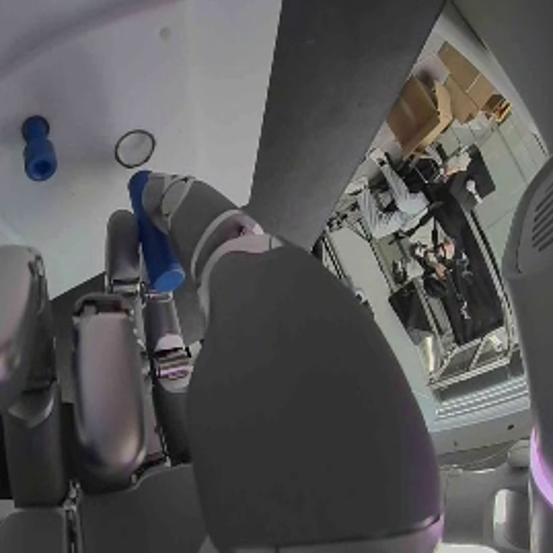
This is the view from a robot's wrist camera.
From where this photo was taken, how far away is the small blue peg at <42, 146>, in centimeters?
~7.5 cm
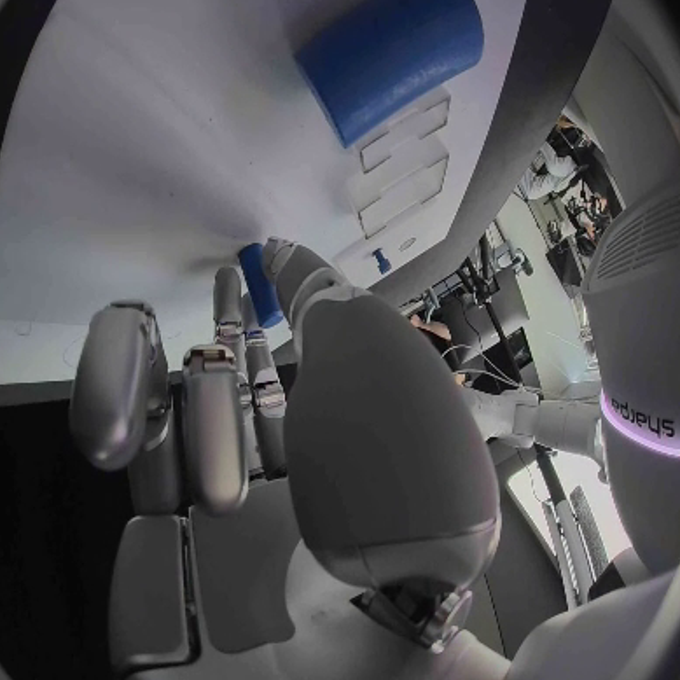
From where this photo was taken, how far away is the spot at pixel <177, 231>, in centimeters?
~8.1 cm
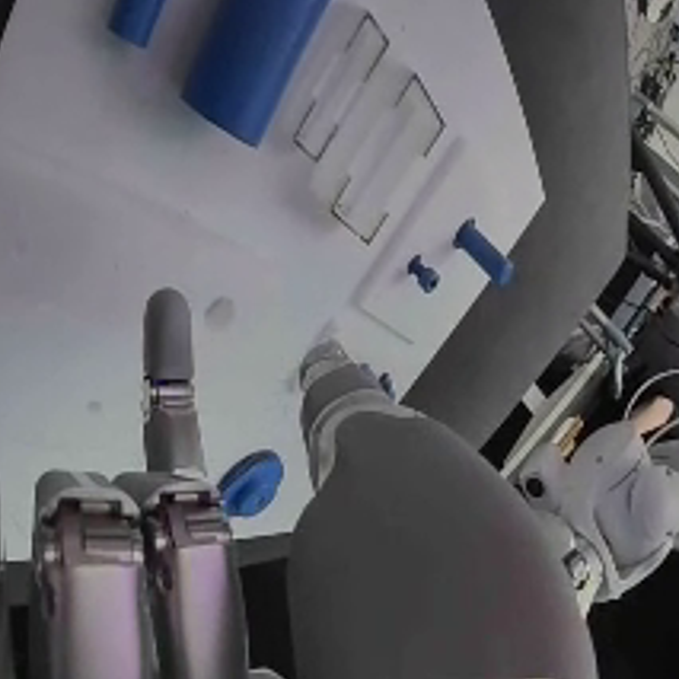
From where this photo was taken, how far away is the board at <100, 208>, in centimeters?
~14.0 cm
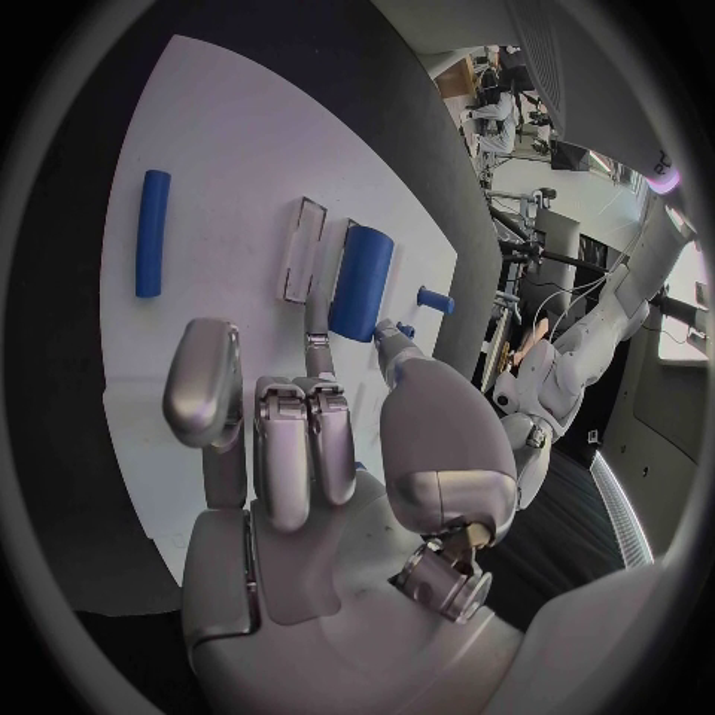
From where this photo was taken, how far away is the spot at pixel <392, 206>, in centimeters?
~17.1 cm
